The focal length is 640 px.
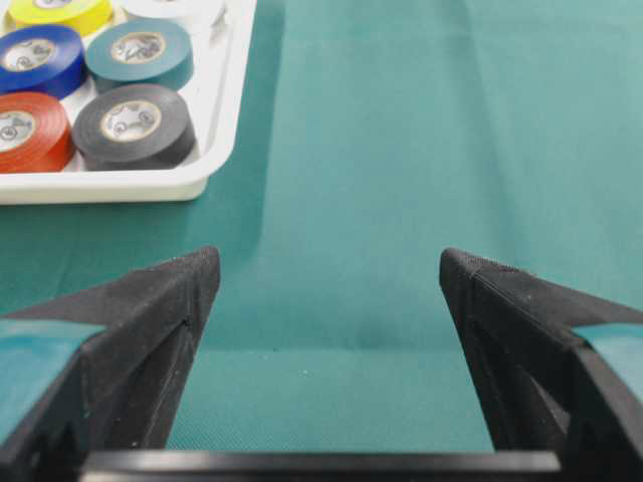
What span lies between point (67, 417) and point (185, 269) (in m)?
0.05

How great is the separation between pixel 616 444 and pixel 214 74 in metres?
0.40

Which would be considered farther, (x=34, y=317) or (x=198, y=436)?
(x=198, y=436)

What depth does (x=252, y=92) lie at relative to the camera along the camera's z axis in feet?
1.41

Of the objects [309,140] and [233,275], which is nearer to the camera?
[233,275]

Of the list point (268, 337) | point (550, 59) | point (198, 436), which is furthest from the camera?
point (550, 59)

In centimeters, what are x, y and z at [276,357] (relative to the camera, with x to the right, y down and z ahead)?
(-1.6, 5.7, 30.1)

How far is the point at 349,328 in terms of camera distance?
30.9 centimetres

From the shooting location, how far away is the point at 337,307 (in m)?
0.32

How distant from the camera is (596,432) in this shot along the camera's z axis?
0.297 ft

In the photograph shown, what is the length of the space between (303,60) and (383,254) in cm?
18.1

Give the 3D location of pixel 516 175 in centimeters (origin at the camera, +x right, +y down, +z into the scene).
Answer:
(11.9, -3.6, 36.8)

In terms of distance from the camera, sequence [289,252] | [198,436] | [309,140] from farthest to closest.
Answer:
[309,140], [289,252], [198,436]

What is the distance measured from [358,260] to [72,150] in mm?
195

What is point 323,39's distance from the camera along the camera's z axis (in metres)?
0.47

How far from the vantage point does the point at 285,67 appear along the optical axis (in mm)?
447

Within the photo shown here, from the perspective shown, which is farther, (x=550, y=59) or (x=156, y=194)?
(x=550, y=59)

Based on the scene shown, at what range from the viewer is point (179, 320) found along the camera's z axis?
0.13m

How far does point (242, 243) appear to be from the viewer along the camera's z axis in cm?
34.7

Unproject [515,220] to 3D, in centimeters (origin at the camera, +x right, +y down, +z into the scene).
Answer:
(11.1, -0.9, 34.7)

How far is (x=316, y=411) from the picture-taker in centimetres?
28.3

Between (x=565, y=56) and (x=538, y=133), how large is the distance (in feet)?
0.28

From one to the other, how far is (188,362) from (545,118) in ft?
1.07
